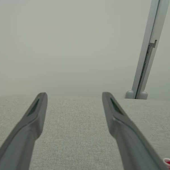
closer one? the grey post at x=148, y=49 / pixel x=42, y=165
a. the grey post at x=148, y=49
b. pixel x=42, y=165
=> b. pixel x=42, y=165
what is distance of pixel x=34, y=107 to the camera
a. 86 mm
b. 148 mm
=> a. 86 mm
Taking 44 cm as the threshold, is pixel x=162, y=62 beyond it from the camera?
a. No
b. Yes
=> b. Yes
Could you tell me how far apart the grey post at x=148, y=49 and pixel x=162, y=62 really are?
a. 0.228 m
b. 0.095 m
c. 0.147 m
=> b. 0.095 m
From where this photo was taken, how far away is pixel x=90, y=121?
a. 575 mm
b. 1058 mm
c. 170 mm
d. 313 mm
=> d. 313 mm
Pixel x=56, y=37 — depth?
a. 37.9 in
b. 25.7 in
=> b. 25.7 in
